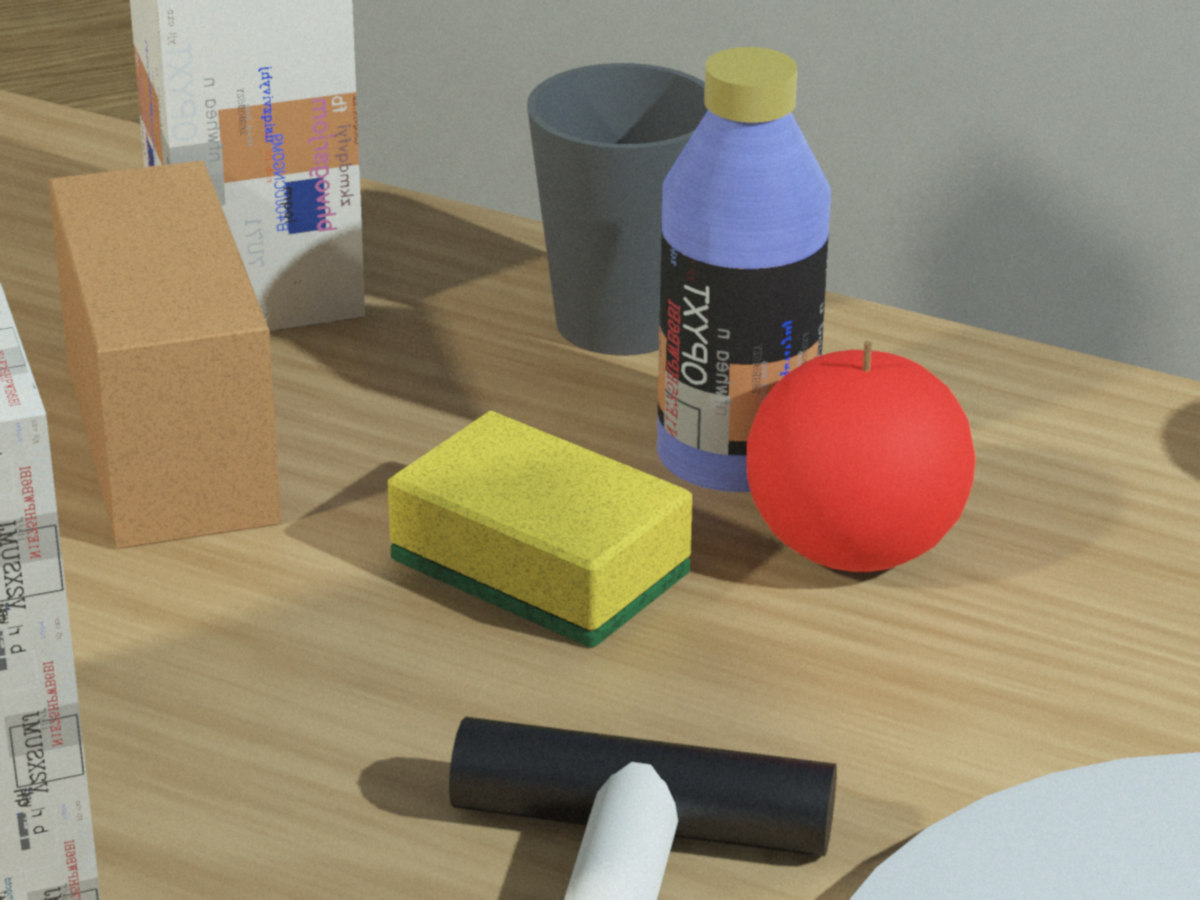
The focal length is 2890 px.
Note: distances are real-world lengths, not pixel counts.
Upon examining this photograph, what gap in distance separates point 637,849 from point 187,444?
23.8 centimetres

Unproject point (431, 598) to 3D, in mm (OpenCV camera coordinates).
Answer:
(-55, 49, 944)

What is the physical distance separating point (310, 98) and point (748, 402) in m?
0.201

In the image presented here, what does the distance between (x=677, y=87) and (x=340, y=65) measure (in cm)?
12.6

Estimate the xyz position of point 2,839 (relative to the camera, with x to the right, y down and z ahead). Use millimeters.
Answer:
(-148, 96, 715)

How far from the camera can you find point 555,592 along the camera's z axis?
0.919 metres

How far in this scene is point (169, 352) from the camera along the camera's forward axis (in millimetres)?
933

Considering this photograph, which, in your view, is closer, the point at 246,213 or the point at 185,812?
the point at 185,812

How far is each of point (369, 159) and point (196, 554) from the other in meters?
0.643

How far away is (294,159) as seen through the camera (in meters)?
1.055

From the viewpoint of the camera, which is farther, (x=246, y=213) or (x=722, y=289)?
(x=246, y=213)

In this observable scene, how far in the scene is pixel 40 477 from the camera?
0.666 m

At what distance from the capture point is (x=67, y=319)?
1.035 meters

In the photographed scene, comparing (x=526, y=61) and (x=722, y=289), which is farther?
(x=526, y=61)

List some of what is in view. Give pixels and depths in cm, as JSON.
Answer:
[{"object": "box", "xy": [166, 353], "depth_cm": 93.3}, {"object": "hammer", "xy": [639, 797], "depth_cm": 81.9}]

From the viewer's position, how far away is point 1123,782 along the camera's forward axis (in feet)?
2.761

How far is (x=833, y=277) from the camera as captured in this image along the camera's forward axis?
4.849ft

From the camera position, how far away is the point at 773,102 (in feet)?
3.070
